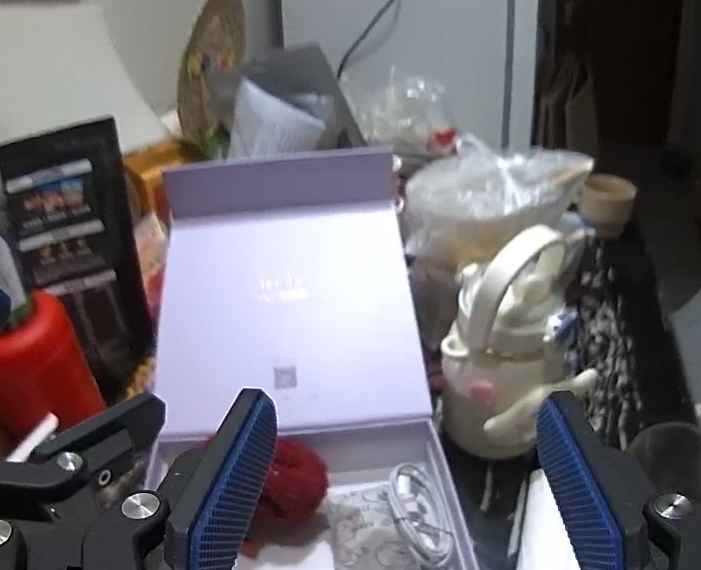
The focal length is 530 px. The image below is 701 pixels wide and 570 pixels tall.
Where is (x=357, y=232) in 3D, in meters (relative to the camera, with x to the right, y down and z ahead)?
(0.006, -0.049, 0.502)

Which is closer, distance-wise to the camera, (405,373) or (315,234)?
(405,373)

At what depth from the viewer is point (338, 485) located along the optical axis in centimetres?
41.7

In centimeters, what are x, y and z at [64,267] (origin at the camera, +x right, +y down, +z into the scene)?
(-26.8, -1.3, 44.7)

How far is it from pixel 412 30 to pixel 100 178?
71.3 cm

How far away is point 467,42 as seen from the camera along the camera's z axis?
2.997 ft

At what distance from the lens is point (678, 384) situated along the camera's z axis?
47.9 cm

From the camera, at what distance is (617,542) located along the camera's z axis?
0.227 feet

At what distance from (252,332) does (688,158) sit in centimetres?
355.0

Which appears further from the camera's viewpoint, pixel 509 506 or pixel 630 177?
pixel 630 177

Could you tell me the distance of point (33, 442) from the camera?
33.6 centimetres

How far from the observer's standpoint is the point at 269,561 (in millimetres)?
359

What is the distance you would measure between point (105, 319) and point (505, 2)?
0.84 m

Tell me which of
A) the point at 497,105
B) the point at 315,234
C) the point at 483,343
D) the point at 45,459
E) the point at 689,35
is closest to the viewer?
the point at 45,459

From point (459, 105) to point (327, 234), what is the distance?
617mm

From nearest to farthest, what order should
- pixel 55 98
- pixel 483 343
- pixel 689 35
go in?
pixel 483 343
pixel 55 98
pixel 689 35

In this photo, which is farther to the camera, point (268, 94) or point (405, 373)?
point (268, 94)

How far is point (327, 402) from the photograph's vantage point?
41.3 centimetres

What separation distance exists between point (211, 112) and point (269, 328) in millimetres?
385

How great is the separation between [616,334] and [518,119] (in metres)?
0.56

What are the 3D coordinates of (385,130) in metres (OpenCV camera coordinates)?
(0.047, -0.217, 0.729)

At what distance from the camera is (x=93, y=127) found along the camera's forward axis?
16.57 inches

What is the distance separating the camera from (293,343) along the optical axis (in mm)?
441
